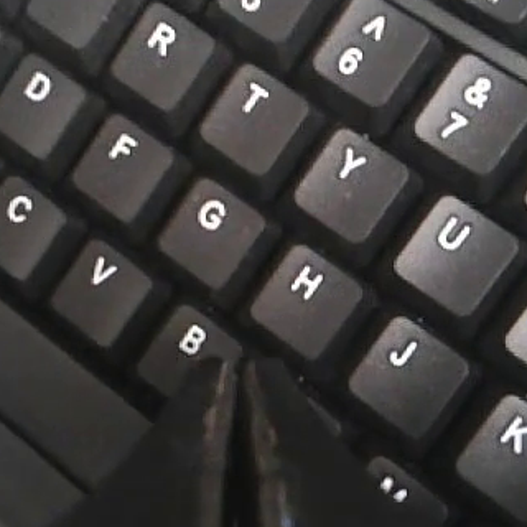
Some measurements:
Taken left-right from the claw, the keyboard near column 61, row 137 is located 1.2 in left.
The gripper's remaining advance to be level with the keyboard is 1.4 in.
In the wrist view, the vertical jog that puts the tool tip in line with the keyboard is 1.6 in up.
